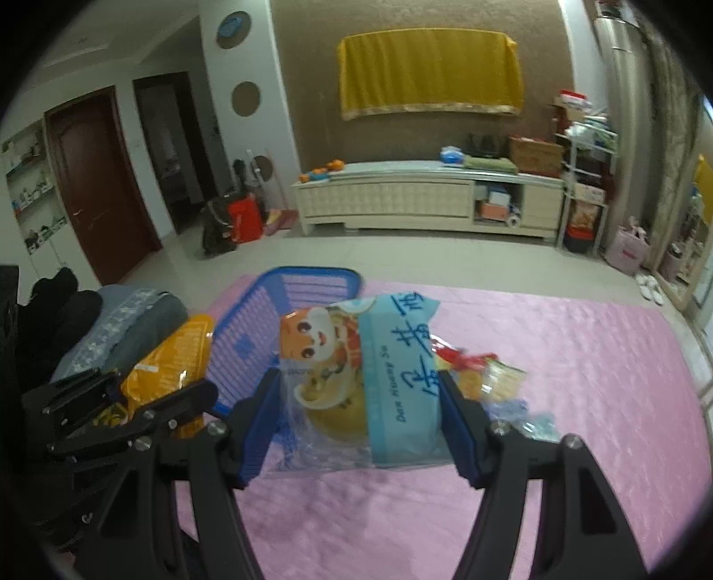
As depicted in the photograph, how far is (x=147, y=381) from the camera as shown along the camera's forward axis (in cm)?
11.8

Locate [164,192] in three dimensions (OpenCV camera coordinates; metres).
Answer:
(-2.125, -1.210, 2.262)

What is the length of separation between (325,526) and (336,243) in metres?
1.561

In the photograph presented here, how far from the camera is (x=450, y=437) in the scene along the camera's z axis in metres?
0.086

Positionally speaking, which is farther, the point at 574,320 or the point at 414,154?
the point at 414,154

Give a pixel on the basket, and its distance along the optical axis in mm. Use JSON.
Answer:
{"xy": [241, 353], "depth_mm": 375}

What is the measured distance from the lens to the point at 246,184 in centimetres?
187.8

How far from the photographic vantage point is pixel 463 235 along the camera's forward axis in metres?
1.537

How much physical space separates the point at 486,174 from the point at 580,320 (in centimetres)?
116.5

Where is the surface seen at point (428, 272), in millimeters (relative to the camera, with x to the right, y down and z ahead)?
(344, -148, 1303)

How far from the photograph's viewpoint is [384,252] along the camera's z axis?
4.898 feet

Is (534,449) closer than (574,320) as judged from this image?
Yes

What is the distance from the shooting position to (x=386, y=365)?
10.3 cm

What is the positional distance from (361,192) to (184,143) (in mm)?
2945

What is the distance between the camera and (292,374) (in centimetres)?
10.5

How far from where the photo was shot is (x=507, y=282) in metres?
1.164

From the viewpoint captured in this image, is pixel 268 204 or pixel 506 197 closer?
pixel 506 197

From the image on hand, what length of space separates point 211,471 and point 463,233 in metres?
1.718

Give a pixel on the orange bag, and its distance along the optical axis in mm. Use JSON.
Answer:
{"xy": [170, 370], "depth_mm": 123}
